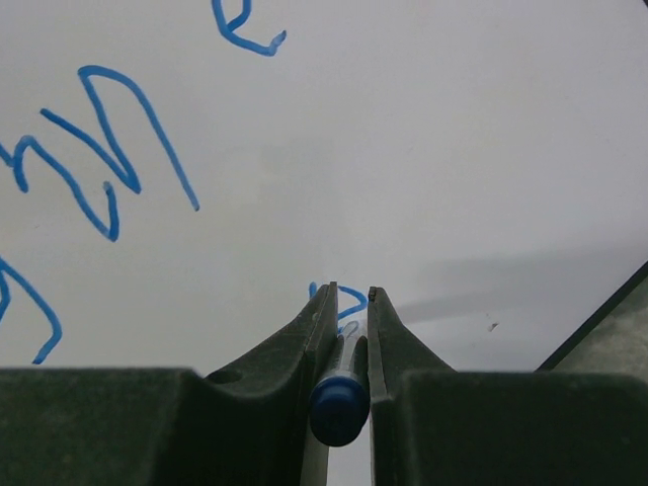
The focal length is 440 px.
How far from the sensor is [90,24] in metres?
0.171

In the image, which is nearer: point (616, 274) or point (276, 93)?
point (276, 93)

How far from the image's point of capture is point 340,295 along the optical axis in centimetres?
19.5

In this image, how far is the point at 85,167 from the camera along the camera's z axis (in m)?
0.180

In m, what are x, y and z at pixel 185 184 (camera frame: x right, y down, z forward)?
(-0.055, -0.023, 0.183)

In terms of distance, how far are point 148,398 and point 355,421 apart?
5.2cm

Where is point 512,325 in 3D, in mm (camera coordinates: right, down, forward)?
(90, 40, 202)

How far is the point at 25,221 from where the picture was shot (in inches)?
7.22

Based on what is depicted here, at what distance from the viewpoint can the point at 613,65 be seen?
181 mm

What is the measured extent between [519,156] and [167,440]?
0.189 m

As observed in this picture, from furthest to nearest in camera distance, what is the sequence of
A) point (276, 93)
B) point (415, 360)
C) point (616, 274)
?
point (616, 274)
point (276, 93)
point (415, 360)

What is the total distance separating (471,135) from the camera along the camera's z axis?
0.184 m

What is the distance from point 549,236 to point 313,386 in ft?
0.513

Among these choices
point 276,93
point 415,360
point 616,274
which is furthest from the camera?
point 616,274

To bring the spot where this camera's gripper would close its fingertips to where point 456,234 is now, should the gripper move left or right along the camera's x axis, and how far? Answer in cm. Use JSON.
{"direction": "right", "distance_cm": 4.9}

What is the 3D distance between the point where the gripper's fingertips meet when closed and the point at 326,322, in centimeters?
3.7

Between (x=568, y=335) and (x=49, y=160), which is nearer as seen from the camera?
(x=49, y=160)

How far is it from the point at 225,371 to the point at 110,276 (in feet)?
0.421

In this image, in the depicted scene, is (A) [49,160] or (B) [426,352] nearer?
(B) [426,352]

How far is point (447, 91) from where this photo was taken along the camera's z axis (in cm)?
18.0

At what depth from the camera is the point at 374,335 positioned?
10.0cm

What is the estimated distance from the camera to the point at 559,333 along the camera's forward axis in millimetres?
204

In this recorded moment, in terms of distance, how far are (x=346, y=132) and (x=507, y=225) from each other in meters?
0.084

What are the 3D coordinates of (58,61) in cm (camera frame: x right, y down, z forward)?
(-9.8, -6.8, 17.3)

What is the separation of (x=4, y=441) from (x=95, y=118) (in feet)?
0.555

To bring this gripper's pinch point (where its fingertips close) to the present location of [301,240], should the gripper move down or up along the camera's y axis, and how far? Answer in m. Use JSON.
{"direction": "up", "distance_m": 0.019}

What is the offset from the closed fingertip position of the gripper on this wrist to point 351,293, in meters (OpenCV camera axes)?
(0.002, 0.004, 0.046)
